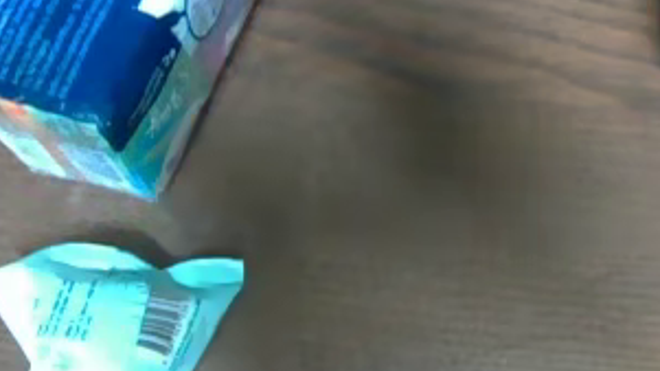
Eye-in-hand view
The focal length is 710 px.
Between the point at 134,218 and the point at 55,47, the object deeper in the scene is the point at 134,218.
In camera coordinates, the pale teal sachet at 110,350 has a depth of 22 centimeters.
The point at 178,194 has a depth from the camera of 28 centimeters.
